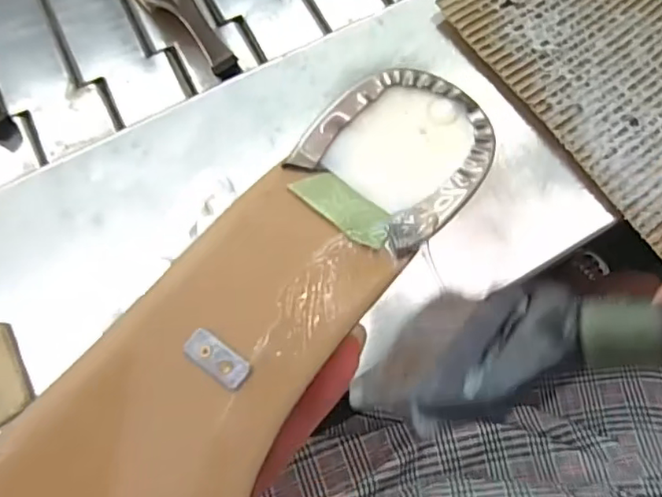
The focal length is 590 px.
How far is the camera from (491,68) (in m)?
0.431

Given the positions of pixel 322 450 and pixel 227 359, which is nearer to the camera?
pixel 227 359

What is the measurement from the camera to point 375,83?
0.172 metres

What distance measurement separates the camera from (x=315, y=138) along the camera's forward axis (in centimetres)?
16.6

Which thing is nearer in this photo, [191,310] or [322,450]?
[191,310]

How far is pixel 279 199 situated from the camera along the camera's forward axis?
0.154 metres

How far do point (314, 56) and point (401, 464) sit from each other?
330mm

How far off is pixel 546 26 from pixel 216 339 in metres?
0.407

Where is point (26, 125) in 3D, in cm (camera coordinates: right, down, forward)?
(-24.8, -10.6, 52.7)

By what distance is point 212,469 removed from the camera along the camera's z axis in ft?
0.475

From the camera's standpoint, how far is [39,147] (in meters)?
0.517

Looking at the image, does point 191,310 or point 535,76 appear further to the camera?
point 535,76

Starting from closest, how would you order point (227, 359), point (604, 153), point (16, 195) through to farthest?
point (227, 359)
point (604, 153)
point (16, 195)

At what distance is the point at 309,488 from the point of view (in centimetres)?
48.1

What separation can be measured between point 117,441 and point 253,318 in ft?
0.127

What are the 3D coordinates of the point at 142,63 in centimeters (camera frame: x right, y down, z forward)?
(-16.2, -16.5, 53.3)

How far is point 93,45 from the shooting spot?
540 mm

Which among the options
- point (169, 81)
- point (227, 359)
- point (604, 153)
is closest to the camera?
point (227, 359)

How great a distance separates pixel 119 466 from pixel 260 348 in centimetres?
3.9

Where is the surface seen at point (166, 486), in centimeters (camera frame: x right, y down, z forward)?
(-3.5, 5.2, 14.6)

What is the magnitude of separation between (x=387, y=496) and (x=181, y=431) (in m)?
0.367

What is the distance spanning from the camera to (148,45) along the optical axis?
53.6cm
